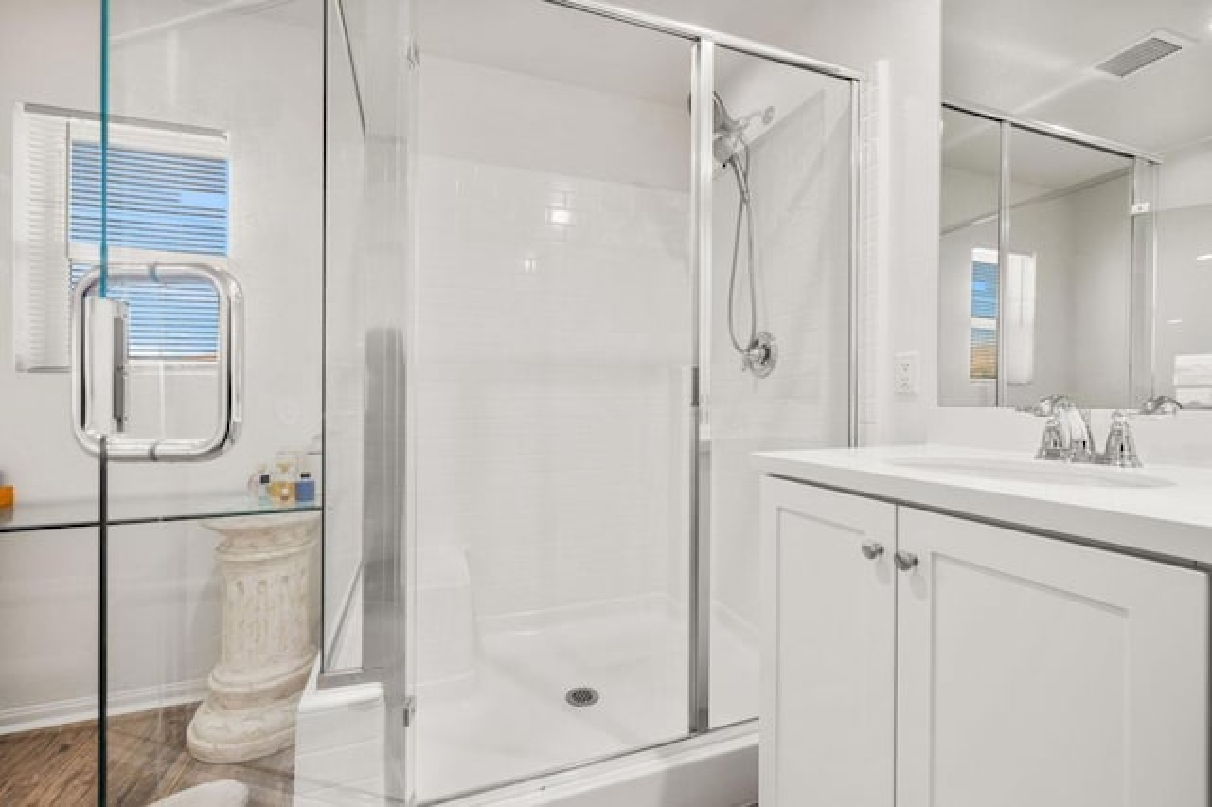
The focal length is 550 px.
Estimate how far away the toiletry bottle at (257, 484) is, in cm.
79.1
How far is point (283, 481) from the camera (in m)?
0.854
